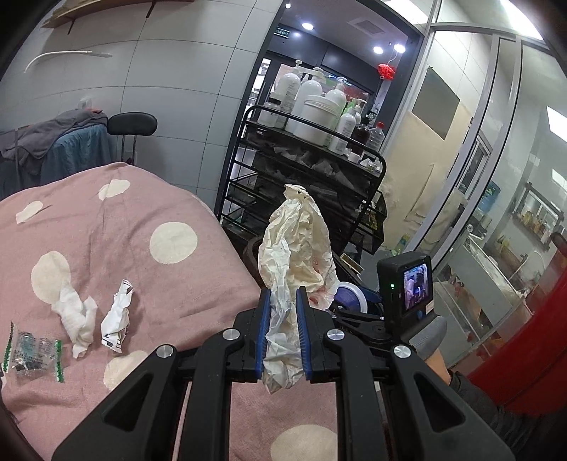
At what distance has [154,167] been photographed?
1.112m

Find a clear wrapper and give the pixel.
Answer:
(32, 349)

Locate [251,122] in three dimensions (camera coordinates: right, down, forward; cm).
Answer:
(-10.8, -37.5, 62.6)

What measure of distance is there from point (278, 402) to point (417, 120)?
5.944 feet

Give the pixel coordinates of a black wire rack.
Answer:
(312, 170)

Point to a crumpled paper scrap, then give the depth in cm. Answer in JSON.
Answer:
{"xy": [117, 319], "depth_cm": 15.9}

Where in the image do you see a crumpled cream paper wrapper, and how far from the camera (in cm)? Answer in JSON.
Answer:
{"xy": [298, 248], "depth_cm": 14.1}

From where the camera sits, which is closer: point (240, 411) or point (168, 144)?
point (240, 411)

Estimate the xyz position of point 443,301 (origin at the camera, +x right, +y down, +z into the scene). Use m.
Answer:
(0.851, 0.341, 0.902)

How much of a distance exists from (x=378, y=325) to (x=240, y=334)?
0.652 ft

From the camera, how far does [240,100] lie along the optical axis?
1013 mm

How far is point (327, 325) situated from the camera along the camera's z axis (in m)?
0.088

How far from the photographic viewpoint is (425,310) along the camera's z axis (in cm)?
20.3

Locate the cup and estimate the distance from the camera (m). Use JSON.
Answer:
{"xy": [349, 296], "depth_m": 0.327}

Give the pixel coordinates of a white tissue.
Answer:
(76, 312)

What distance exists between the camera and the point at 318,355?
2.75 inches

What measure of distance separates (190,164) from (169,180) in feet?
0.579

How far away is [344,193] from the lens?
2.081ft

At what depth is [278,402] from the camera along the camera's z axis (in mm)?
141

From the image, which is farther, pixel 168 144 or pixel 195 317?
pixel 168 144

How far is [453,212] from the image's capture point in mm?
1078

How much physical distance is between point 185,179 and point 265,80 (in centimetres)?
328.5

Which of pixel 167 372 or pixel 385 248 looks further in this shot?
pixel 385 248
